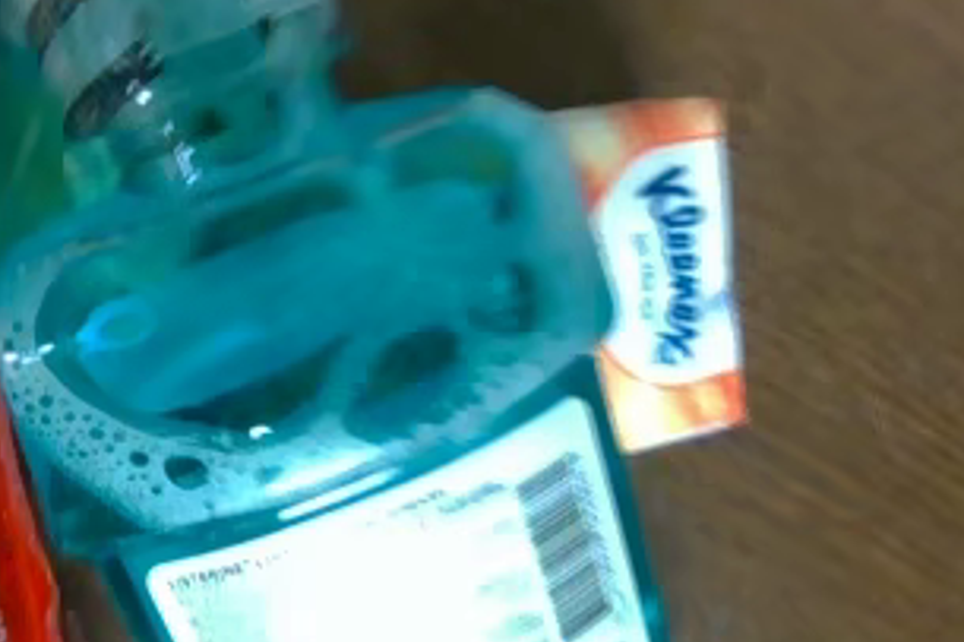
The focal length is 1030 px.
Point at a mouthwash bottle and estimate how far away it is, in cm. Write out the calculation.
Position in the image: (295, 302)
Edges: (29, 461), (607, 309)
Size in the image = sqrt((607 - 29)^2 + (461 - 309)^2) = 598 px
Actual size ≈ 7.2 cm
Distance from the camera = focal length * actual size / size in the image = 1030 * 7.2 / 598 = 12.4 cm
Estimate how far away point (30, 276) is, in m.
0.114
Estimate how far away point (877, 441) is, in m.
0.202
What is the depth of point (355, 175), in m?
0.115
